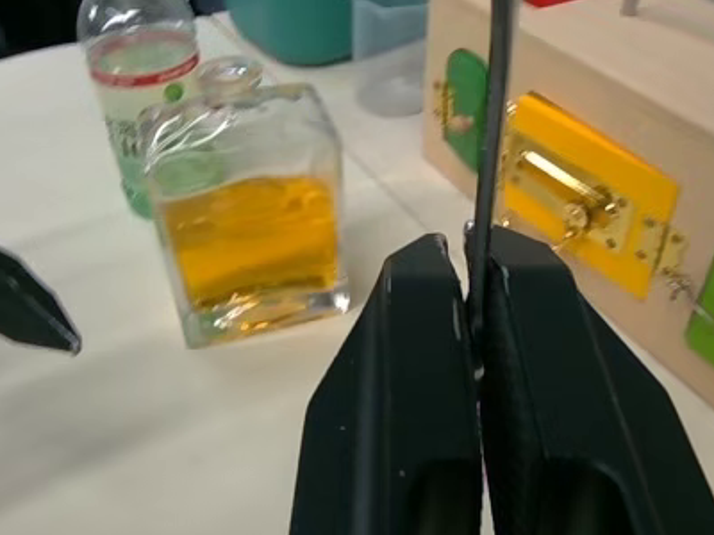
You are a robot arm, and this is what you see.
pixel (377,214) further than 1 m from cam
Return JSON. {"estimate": false}
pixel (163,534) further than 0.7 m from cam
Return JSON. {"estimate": false}
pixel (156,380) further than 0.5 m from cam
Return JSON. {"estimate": false}
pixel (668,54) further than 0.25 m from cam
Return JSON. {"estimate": true}
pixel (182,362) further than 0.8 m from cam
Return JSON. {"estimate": false}
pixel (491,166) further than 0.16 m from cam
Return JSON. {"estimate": false}
